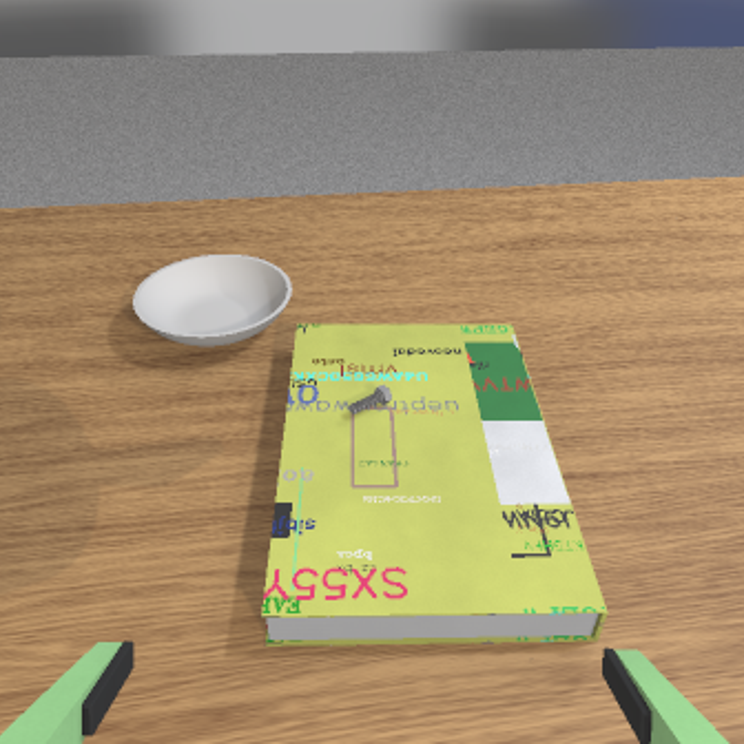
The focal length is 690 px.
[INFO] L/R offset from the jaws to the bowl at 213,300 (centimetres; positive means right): -11.4
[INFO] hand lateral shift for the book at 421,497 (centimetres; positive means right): +2.3
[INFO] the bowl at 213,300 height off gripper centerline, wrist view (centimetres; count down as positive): -4.7
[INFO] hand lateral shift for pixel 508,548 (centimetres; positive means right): +5.9
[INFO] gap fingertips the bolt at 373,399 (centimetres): 24.5
